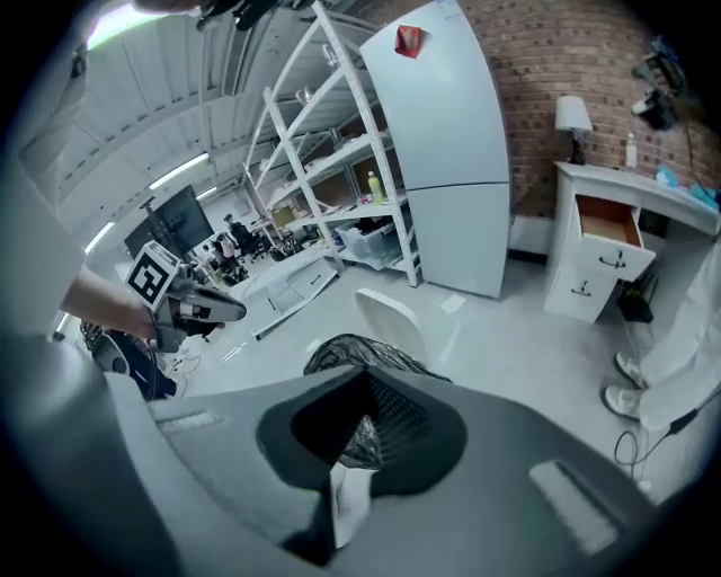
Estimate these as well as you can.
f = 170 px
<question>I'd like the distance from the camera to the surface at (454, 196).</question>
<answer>70.7 cm.</answer>
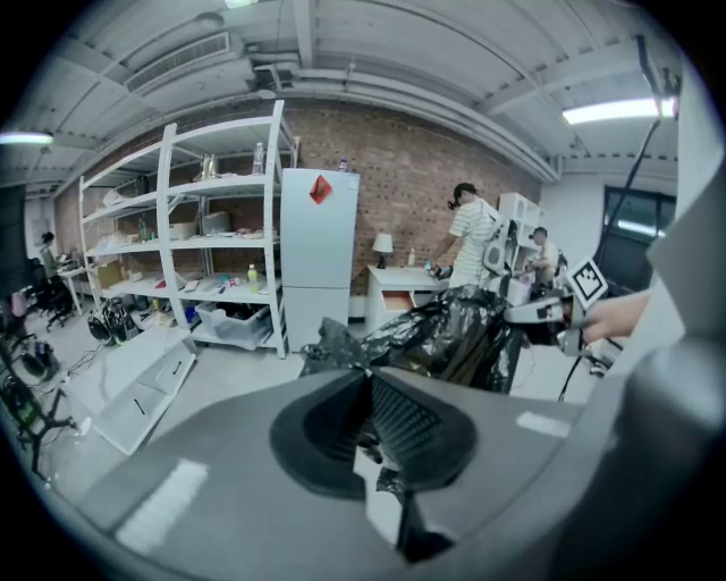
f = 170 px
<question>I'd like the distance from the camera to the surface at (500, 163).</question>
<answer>183.2 cm.</answer>
